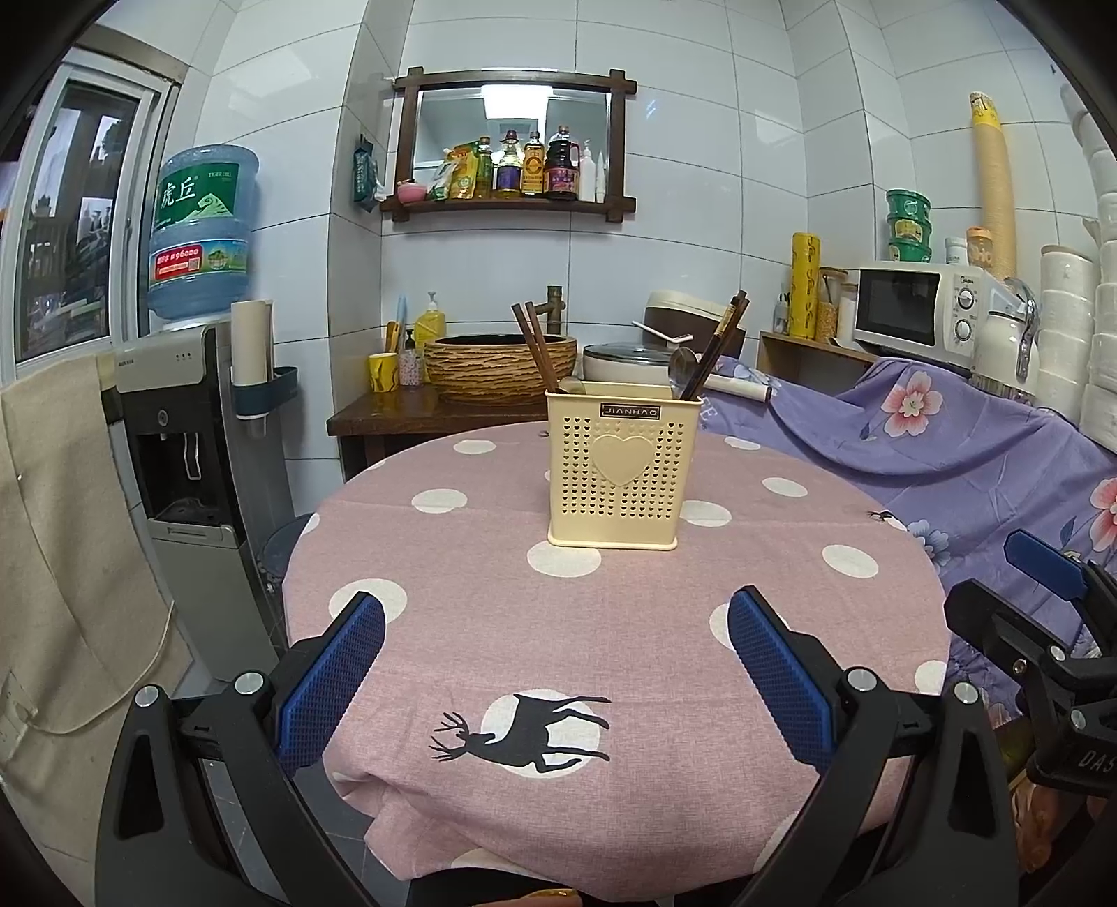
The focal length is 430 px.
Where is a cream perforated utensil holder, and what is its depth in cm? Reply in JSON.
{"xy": [622, 442], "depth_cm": 38.8}
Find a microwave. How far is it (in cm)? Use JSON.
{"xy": [905, 316], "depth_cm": 79.1}
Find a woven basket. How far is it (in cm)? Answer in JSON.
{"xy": [479, 366], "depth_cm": 90.9}
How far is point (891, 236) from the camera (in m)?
0.824
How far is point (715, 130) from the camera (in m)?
1.078
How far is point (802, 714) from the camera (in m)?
0.064
